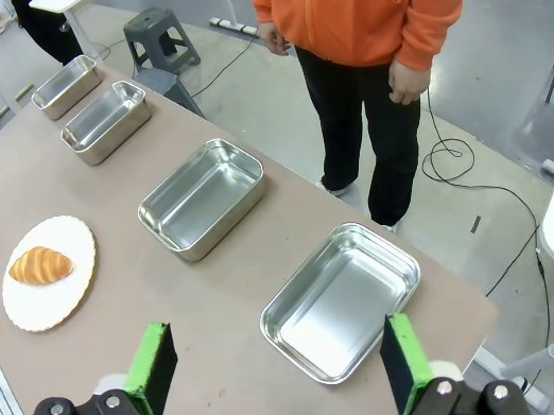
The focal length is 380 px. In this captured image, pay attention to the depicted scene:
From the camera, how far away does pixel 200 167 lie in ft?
2.012

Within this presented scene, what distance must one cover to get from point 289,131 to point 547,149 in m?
1.327

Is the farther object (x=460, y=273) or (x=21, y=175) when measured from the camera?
(x=460, y=273)

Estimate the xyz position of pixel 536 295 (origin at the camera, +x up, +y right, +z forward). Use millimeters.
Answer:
(-327, 1012, 1220)

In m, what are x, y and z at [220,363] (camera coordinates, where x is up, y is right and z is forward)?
(-0.203, -0.073, 0.466)

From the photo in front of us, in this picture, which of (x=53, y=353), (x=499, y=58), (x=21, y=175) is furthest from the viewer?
(x=499, y=58)

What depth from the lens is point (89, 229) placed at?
60.9 cm

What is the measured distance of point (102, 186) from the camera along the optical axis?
26.60 inches

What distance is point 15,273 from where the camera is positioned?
563 mm

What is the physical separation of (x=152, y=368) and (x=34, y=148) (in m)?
0.903

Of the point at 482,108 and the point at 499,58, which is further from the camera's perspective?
the point at 499,58

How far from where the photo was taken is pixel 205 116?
209.2 cm

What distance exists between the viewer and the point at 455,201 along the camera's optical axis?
1501mm

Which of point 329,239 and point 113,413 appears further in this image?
point 329,239

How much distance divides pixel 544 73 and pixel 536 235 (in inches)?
46.92

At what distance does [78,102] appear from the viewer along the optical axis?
0.851 metres

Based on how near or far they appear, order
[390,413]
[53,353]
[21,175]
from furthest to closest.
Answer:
[21,175] > [53,353] > [390,413]

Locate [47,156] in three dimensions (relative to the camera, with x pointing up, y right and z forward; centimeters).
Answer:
(12.2, -52.5, 76.5)

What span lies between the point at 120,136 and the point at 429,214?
1.232 m

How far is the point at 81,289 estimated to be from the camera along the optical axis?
54.7 centimetres

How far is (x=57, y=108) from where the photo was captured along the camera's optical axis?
2.673ft

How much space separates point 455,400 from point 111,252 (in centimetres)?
59.9

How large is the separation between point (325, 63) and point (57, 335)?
898mm
